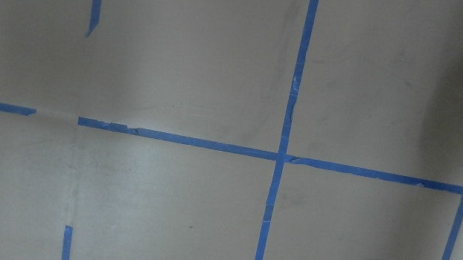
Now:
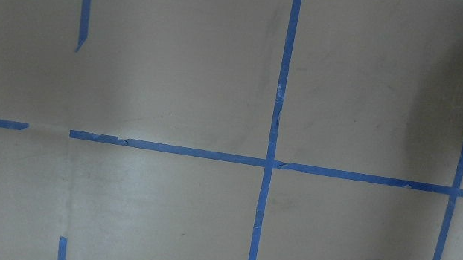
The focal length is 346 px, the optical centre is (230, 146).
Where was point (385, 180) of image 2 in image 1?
[397, 178]
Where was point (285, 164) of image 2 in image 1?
[297, 158]
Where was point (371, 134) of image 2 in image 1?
[386, 130]
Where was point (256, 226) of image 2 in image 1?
[265, 220]
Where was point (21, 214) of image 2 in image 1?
[27, 201]
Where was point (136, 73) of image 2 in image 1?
[148, 60]
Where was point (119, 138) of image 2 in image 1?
[129, 127]
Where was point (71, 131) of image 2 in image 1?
[80, 119]
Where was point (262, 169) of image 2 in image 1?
[273, 162]
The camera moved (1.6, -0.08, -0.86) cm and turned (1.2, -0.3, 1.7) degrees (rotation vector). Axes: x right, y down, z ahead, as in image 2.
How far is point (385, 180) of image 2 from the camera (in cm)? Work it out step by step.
In image 1: (397, 178)
Lens distortion: small
Corrected for the turn = (397, 178) rotated by (-1.2, 0.3, -1.7) degrees = (401, 180)
Parallax in x = 401 - 385 = 16 px
Pixels from centre = 401 - 230 = 171 px
Depth = (focal length × move right - pixels from centre × move ahead) / parallax = (346 × 1.6 - 171 × (-0.86)) / 16 = (553.6 - (-147.06)) / 16 = 700.66 / 16 = 43.8 cm
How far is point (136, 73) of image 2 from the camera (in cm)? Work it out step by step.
In image 1: (148, 60)
Lens distortion: small
Corrected for the turn = (148, 60) rotated by (-1.2, 0.3, -1.7) degrees = (148, 70)
Parallax in x = 148 - 136 = 12 px
Pixels from centre = 148 - 230 = -82 px
Depth = (focal length × move right - pixels from centre × move ahead) / parallax = (346 × 1.6 - (-82) × (-0.86)) / 12 = (553.6 - 70.52) / 12 = 483.08 / 12 = 40.3 cm
